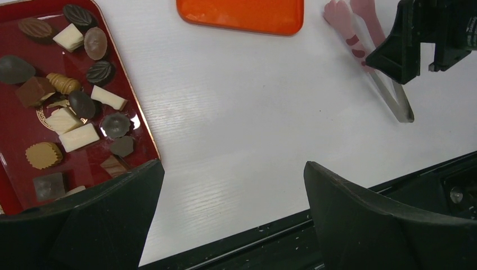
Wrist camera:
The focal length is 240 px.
(1) How far is the chocolate seen at (17, 70) laterally from where the fingertips are in cm?
Solution: 23.6 left
(2) How far does the TCP still need to travel forward to reach the level of the red tray seen at (25, 131) in cm? Just the number.
Solution: 9.3
(3) Need to know: does aligning with the red tray seen at (25, 131) require a leftward move of the jaws? Return a boolean.
Solution: true
(4) Gripper needs to go left or right to reach the cropped orange compartment tray seen at (264, 16)?
Solution: right
